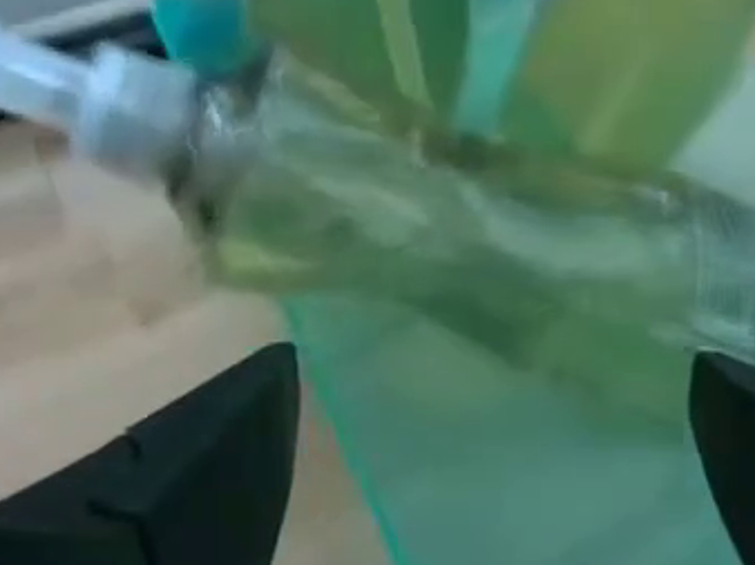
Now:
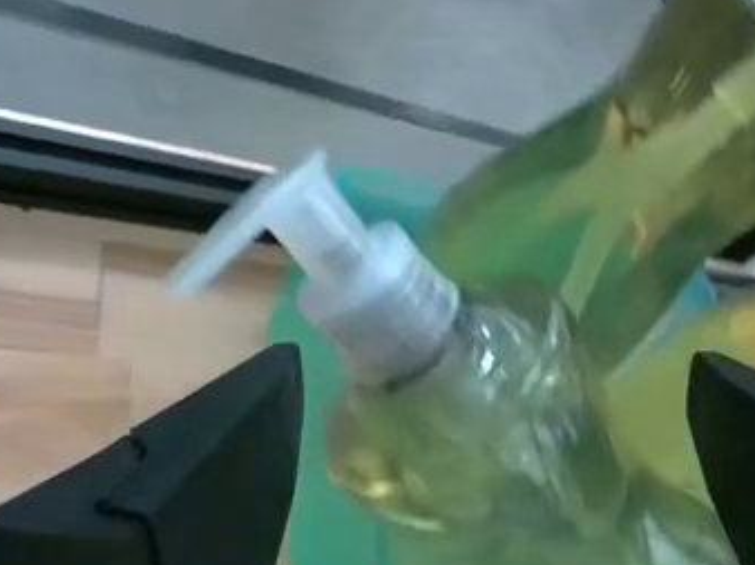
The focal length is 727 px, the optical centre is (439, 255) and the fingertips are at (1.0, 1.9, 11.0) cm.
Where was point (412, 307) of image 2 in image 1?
[143, 113]
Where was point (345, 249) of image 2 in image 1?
[60, 95]
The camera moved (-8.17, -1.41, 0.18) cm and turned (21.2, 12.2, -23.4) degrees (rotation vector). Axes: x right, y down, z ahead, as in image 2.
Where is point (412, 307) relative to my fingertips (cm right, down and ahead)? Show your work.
Match in image 1: (143, 113)
Lens distortion: small
With the camera's turn undone = (143, 113) rotated by (-21.2, -12.2, 23.4) degrees = (-5, 230)
Shift in x = -5 - 412 = -417 px
Pixels from centre = -5 - 439 = -444 px
Depth = (focal length * move right - pixels from centre * move ahead) / shift = (727 * (-8.17) - (-444) * 0.18) / (-417) = (-5939.59 - (-79.92)) / (-417) = -5859.67 / (-417) = 14.1 cm
Right of the camera = (x - centre x) * depth / focal length = (412 - 439) * 14.1 / 727 = -0.5 cm
Down from the camera = (y - centre y) * depth / focal length = (307 - 255) * 14.1 / 727 = 1.0 cm
From the fingertips = (right, down, depth) - fingertips = (-0.5, 1.0, 14.1) - (1.0, 1.9, 11.0) = (-1.5, -0.9, 3.1) cm
Would the fingertips close on that exact spot? no
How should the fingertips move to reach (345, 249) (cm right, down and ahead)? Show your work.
Match in image 1: (60, 95)
Lens distortion: small
With the camera's turn undone = (60, 95) rotated by (-21.2, -12.2, 23.4) degrees = (-81, 176)
Shift in x = -81 - 345 = -426 px
Pixels from centre = -81 - 439 = -520 px
Depth = (focal length * move right - pixels from centre * move ahead) / shift = (727 * (-8.17) - (-520) * 0.18) / (-426) = (-5939.59 - (-93.6)) / (-426) = -5845.99 / (-426) = 13.7 cm
Right of the camera = (x - centre x) * depth / focal length = (345 - 439) * 13.7 / 727 = -1.8 cm
Down from the camera = (y - centre y) * depth / focal length = (249 - 255) * 13.7 / 727 = -0.1 cm
From the fingertips = (right, down, depth) - fingertips = (-1.8, -0.1, 13.7) - (1.0, 1.9, 11.0) = (-2.8, -2.0, 2.7) cm
Would the fingertips close on that exact spot? no
